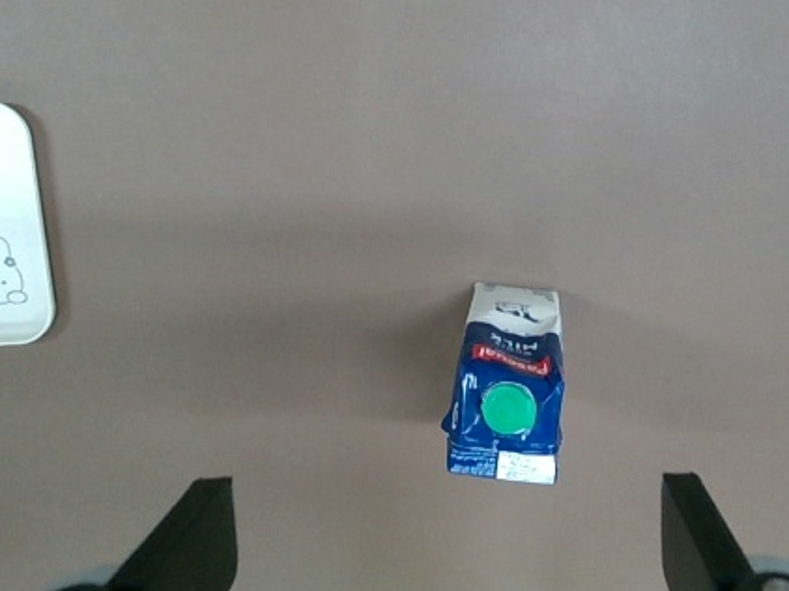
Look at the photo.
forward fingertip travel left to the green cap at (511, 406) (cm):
29
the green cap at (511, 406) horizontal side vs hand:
right
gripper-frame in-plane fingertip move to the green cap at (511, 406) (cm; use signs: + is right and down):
(2, 9)
